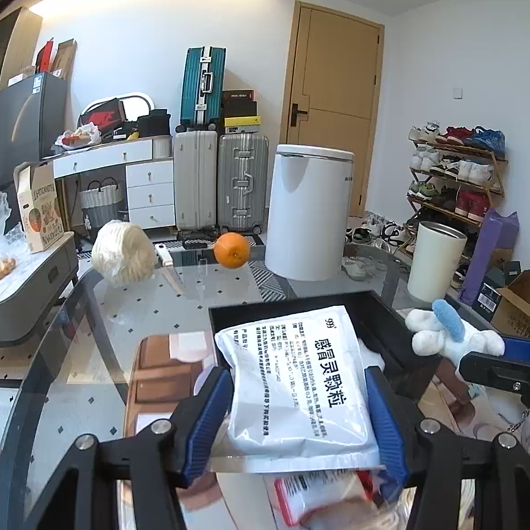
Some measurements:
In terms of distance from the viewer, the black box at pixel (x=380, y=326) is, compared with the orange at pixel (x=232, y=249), closer.
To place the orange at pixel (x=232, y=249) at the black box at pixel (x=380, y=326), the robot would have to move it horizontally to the right in the image.
